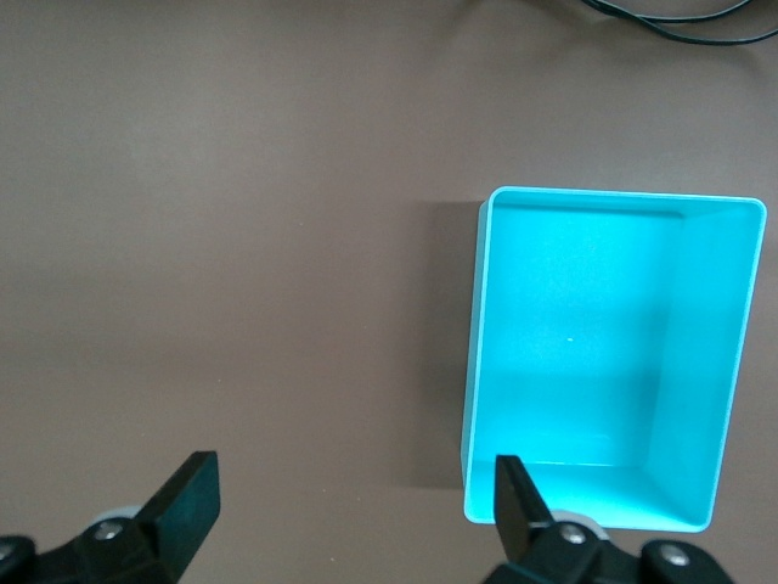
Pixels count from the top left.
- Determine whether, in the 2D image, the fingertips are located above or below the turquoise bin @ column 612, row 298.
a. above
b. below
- b
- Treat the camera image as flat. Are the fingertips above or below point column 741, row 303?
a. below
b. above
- a
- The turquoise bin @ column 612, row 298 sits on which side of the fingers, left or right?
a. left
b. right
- b
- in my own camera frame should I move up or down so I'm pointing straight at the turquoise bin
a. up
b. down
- a
